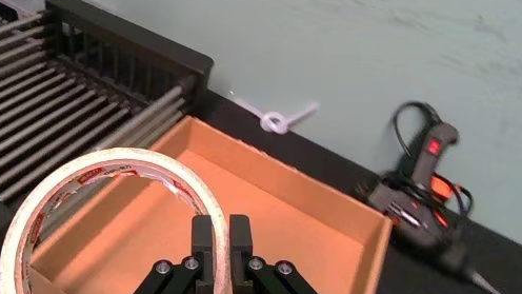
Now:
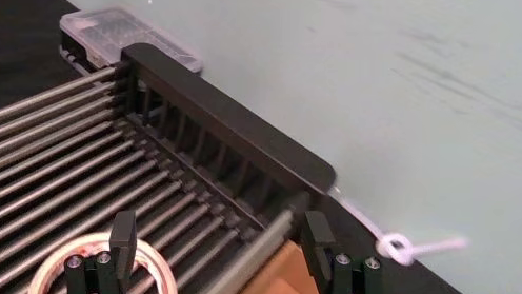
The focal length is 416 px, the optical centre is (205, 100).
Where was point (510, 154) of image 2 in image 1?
[327, 30]
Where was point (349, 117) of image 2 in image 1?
[228, 30]
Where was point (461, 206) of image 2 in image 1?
[308, 78]
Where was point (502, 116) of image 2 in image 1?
[317, 4]
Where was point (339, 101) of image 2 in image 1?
[219, 20]
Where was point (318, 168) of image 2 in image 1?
[200, 59]
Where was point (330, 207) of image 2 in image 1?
[227, 105]
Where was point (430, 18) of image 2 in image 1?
out of view
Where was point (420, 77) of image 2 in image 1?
out of view
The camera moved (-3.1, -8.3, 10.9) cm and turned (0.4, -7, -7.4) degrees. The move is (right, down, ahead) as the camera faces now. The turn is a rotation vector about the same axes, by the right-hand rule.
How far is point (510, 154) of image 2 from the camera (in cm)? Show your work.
Match in image 1: (327, 30)
Lens distortion: small
Corrected for the turn = (327, 30) rotated by (-0.4, 7, 7.4) degrees = (393, 50)
Parallax in x = 393 − 510 = -117 px
Pixels from centre = 393 − 205 = 188 px
Depth = (focal length × move right − pixels from centre × move ahead) ÷ parallax = (416 × (-3.1) − 188 × 10.9) ÷ (-117) = (-1289.6 − 2049.2) ÷ (-117) = -3338.8 ÷ (-117) = 28.5 cm
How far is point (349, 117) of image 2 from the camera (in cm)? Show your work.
Match in image 1: (228, 30)
Lens distortion: small
Corrected for the turn = (228, 30) rotated by (-0.4, 7, 7.4) degrees = (288, 39)
Parallax in y = 39 − 117 = -78 px
Pixels from centre = 39 − 100 = -61 px
Depth = (focal length × move down − pixels from centre × move ahead) ÷ parallax = (416 × (-8.3) − (-61) × 10.9) ÷ (-78) = (-3452.8 − (-664.9)) ÷ (-78) = -2787.9 ÷ (-78) = 35.7 cm
